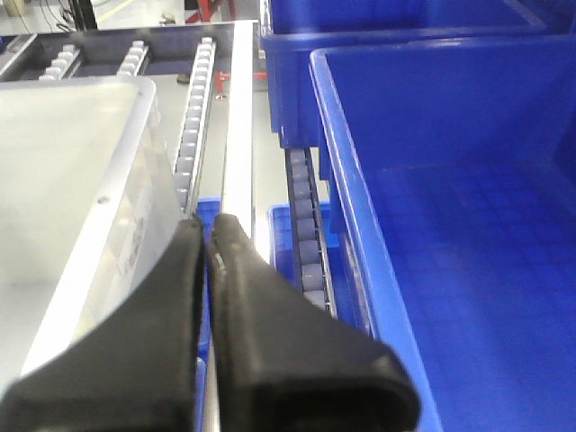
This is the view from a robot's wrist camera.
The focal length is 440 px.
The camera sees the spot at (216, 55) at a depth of 0.862 metres.
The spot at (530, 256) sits 0.474 metres from the camera.
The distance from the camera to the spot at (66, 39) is 0.903 metres.
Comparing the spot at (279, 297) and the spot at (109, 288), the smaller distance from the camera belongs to the spot at (279, 297).
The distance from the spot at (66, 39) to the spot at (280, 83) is 0.558 metres.
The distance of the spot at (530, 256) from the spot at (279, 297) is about 0.472 metres.
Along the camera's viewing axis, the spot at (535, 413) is 0.346 metres out.
